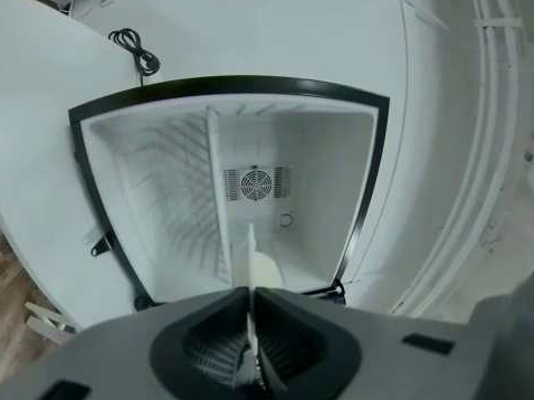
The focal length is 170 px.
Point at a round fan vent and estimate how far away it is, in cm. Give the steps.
Pixel: (257, 182)
Edge pixels: (242, 178), (269, 191)
Size in the image = sqrt((269 - 242)**2 + (191 - 178)**2) = 30 px
Real size ~ 8.0 cm
Depth = focal length * real size / size in the image = 170 * 8.0 / 30 = 45.3 cm
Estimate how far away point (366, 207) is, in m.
0.264
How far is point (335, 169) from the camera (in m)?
0.308
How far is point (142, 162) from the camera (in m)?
0.309
